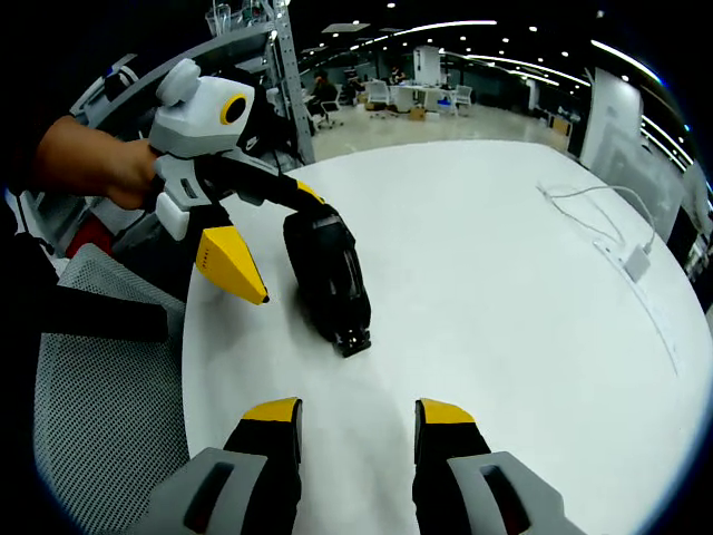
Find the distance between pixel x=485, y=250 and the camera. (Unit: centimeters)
Roughly 23.7 centimetres
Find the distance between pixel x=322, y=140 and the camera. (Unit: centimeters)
Roughly 258.4 centimetres
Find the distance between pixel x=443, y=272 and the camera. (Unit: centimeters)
Roughly 22.1 centimetres
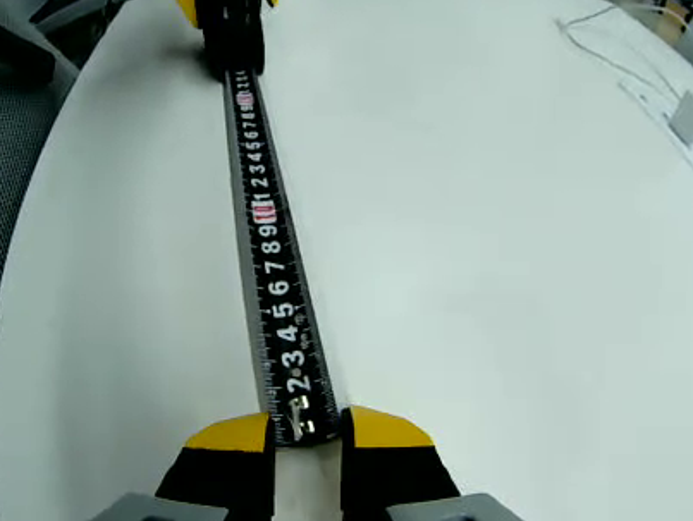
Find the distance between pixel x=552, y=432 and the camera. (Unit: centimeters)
Roughly 12.6 centimetres
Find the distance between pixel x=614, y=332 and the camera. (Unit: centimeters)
Roughly 15.0 centimetres
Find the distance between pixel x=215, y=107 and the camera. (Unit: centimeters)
Roughly 21.7 centimetres
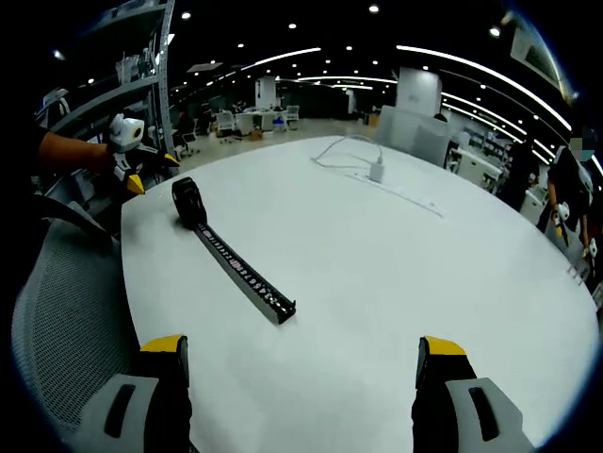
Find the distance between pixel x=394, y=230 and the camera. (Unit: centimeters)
Roughly 33.3 centimetres
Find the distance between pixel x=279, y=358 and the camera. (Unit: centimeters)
Roughly 16.5 centimetres
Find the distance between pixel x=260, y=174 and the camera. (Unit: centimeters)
Roughly 51.4 centimetres
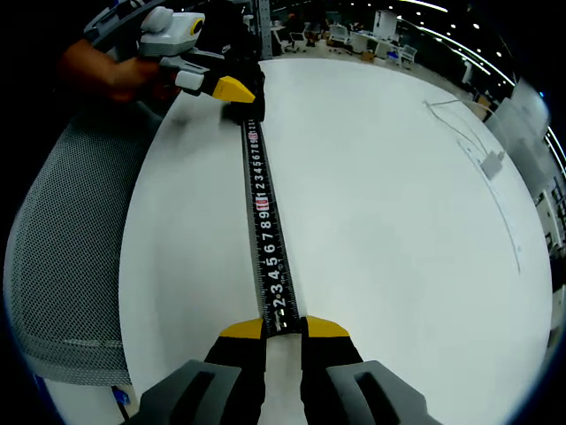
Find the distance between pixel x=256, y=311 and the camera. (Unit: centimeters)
Roughly 12.6 centimetres
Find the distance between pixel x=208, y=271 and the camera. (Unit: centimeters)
Roughly 13.9 centimetres
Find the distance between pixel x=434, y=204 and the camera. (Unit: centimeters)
Roughly 16.5 centimetres
